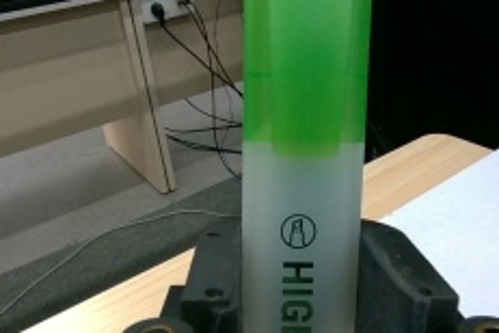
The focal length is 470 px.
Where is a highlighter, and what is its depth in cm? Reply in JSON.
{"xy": [307, 3], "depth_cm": 7.7}
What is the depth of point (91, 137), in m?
2.24
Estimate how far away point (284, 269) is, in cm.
8.8
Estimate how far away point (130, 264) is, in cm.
147.4
